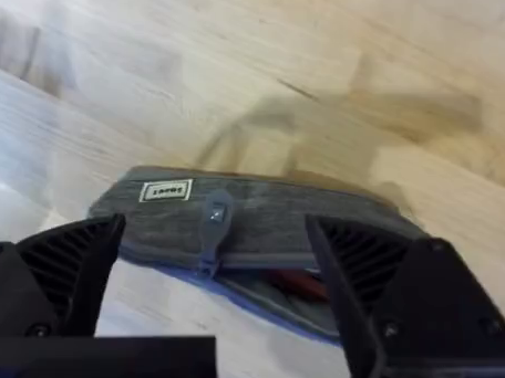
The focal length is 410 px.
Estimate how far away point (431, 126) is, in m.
0.299
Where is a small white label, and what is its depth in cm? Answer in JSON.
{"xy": [160, 189], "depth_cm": 29.4}
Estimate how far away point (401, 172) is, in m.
0.306
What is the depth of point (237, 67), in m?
0.316
